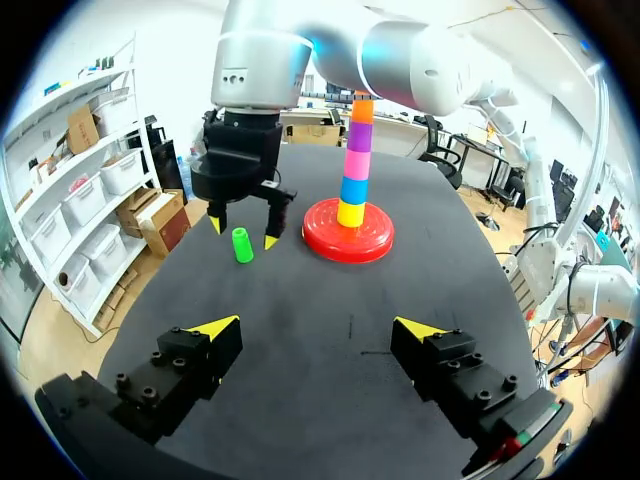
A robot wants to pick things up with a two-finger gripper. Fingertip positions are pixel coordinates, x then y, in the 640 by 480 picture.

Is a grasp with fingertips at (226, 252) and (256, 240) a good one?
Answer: Yes

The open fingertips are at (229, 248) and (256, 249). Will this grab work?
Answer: Yes

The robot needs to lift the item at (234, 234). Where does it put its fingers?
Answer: [[229, 252], [256, 244]]

